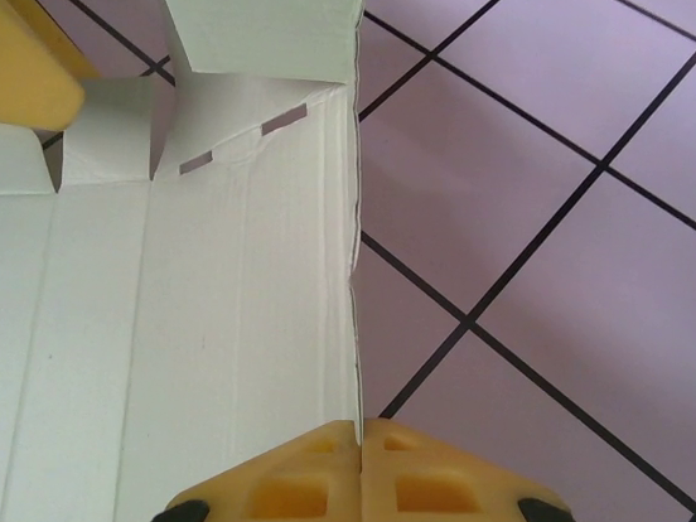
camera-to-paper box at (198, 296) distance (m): 0.151
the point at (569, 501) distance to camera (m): 0.170
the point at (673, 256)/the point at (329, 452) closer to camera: point at (329, 452)
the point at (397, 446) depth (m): 0.079
